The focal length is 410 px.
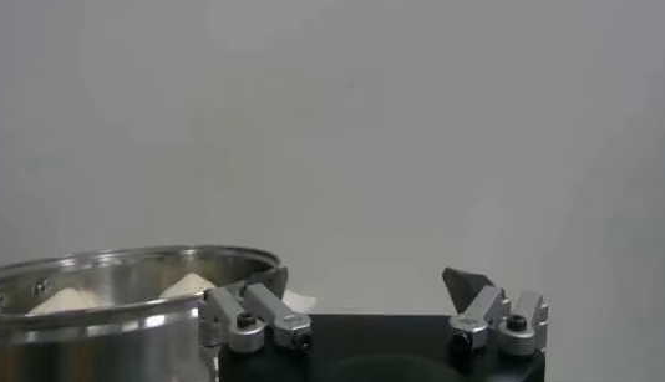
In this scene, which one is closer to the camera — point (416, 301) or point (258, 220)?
point (416, 301)

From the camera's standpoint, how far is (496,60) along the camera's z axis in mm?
582

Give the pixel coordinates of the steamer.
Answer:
(96, 324)

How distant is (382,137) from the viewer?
0.65 metres

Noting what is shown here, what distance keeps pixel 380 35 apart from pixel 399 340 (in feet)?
1.89

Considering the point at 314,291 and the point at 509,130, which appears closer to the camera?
the point at 509,130

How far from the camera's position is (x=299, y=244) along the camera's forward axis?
2.296 feet

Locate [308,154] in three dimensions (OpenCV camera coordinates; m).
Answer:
(-0.040, -0.061, 0.689)

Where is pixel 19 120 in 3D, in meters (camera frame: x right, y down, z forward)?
(-0.686, -0.156, 0.909)

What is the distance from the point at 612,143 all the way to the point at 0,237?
1202mm

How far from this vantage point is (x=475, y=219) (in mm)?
607

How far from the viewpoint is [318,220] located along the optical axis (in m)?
0.69

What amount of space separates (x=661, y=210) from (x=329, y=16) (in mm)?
568

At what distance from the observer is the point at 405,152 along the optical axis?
636 millimetres

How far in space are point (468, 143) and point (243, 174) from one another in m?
0.39

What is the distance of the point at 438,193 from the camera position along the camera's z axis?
622 millimetres

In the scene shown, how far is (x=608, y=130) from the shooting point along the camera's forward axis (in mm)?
545
